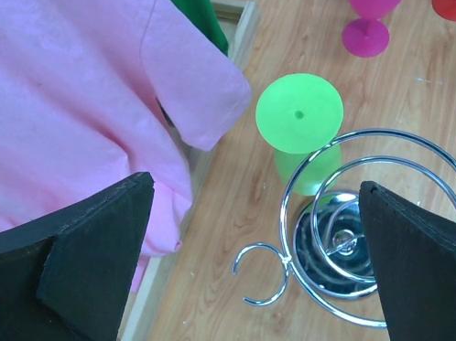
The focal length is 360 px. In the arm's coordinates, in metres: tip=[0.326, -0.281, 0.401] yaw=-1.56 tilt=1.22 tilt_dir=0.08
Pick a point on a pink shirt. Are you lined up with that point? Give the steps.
Pink shirt: pixel (72, 39)
Going straight down, the gripper lands at: (309, 243)
Offset right in the picture: about -0.140 m
Offset up in the picture: about 0.115 m
Picture right, in the arm's axes = (cos(yaw), sin(yaw)) = (cos(-1.56), sin(-1.56)) = (0.011, -1.000)
Picture up, in the arm's axes = (-sin(yaw), cos(yaw)) = (1.000, 0.011)
Move = offset right * picture right + offset up * picture up = -0.140 * (0.011, -1.000) + 0.115 * (1.000, 0.011) = (0.113, 0.141) m
Target = tip + move = (0.326, -0.281) + (0.113, 0.141) = (0.439, -0.140) m
Distance to move = sqrt(0.113^2 + 0.141^2) = 0.181 m
Lined up (within 0.02 m)? 0.181 >= 0.02, so no
